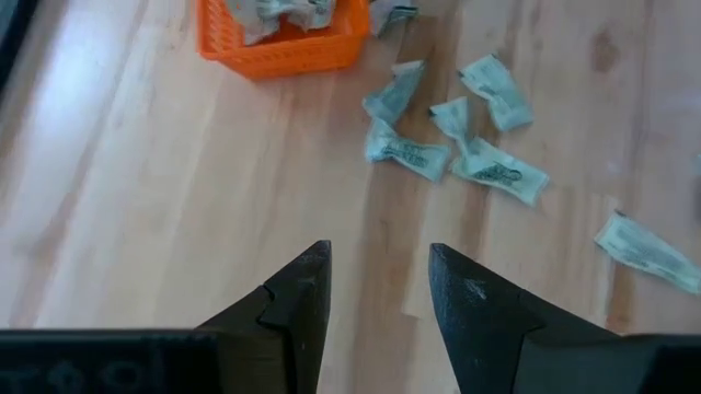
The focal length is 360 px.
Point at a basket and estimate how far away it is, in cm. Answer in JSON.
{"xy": [296, 53], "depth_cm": 23.6}
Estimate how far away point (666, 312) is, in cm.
23.3
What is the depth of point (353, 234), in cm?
25.6
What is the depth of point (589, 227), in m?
0.245
